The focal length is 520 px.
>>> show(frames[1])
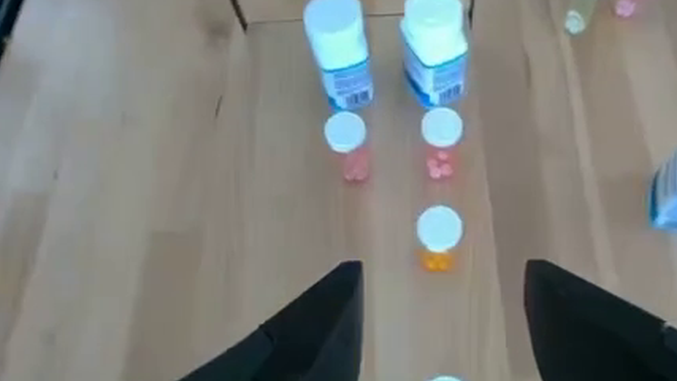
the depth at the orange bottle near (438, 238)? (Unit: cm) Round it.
30cm
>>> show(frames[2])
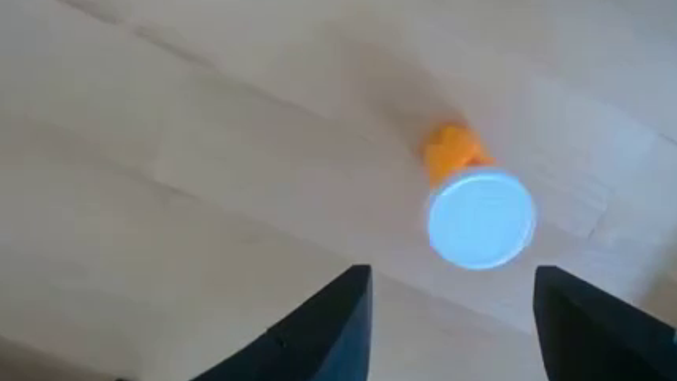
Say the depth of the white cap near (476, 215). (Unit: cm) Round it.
13cm
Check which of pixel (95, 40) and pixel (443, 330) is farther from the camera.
Pixel (443, 330)
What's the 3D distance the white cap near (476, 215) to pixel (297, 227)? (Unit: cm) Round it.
9cm
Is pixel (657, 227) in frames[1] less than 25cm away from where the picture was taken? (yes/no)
No
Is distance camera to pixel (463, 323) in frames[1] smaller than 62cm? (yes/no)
Yes
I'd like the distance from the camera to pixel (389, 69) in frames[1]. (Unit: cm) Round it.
43cm
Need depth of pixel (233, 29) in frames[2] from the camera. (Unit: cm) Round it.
18cm
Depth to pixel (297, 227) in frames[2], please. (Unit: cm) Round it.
20cm
